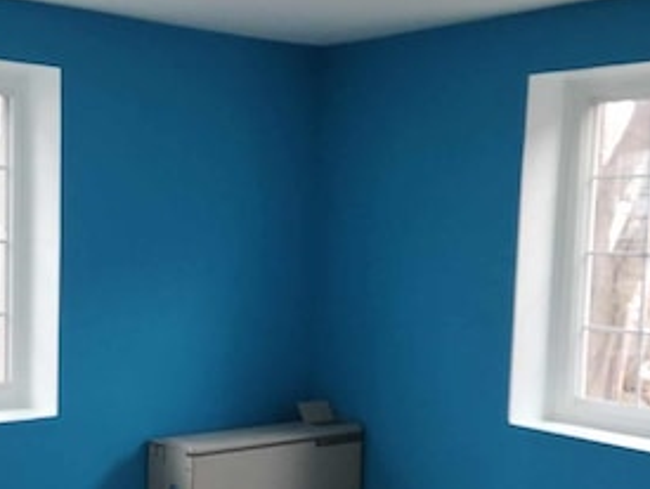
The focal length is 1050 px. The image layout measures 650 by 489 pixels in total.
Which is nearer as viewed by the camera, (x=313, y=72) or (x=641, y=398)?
(x=641, y=398)

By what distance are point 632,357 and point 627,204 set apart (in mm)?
571

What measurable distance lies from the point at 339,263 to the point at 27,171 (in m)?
1.48

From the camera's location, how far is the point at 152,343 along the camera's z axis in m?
4.27

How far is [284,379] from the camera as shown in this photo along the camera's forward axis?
188 inches

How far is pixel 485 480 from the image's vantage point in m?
4.21

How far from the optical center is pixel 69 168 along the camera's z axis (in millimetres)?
3969

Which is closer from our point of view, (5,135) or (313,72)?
(5,135)

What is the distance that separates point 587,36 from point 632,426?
1.43 m

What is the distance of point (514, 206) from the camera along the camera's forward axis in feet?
13.6

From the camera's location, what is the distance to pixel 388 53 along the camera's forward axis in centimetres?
461

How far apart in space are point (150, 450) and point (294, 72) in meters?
1.80

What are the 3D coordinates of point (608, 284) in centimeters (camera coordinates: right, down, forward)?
(106, 16, 414)

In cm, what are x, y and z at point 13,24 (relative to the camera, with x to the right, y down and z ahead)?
(-114, -80, 380)

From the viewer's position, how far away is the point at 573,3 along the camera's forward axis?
3999 millimetres

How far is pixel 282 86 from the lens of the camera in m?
4.74

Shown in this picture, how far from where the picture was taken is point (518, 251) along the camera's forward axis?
4136mm

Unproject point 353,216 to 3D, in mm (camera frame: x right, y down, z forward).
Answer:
(118, -121, 4733)

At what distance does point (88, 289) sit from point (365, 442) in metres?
1.45

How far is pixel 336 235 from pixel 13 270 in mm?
1502
